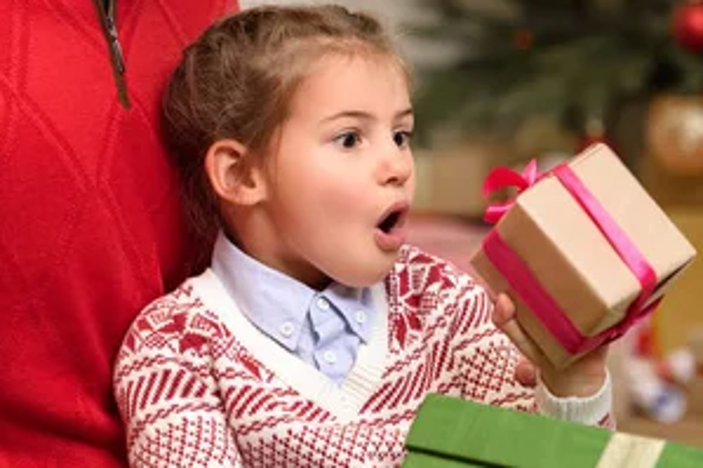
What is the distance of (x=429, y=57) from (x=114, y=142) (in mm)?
3165

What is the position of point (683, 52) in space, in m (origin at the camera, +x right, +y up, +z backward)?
(0.68, 0.38, -3.87)

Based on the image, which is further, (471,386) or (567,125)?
(567,125)

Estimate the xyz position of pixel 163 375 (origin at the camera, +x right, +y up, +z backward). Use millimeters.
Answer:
(-155, -117, -1524)

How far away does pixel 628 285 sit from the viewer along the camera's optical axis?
1.40 metres

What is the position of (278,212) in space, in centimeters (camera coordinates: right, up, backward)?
(-6, 2, -162)

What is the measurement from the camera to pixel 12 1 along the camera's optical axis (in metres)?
1.50

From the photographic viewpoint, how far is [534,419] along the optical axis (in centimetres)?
136

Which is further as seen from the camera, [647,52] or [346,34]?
[647,52]

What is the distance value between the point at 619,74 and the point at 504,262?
7.98 feet

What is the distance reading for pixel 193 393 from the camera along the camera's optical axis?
5.01ft

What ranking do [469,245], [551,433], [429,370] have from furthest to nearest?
[469,245] > [429,370] > [551,433]

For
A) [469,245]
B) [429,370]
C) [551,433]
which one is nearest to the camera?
[551,433]

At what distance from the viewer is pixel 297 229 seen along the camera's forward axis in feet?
5.25

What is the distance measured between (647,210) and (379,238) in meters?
0.25

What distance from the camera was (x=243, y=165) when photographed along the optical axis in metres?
1.63

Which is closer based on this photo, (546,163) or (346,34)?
(346,34)

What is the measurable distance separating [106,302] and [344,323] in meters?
0.21

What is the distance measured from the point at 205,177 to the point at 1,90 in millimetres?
252

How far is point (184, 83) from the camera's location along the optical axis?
1630 mm

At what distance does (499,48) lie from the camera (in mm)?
4242

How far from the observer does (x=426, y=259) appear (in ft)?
5.61

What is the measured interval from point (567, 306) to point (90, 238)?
0.40 m
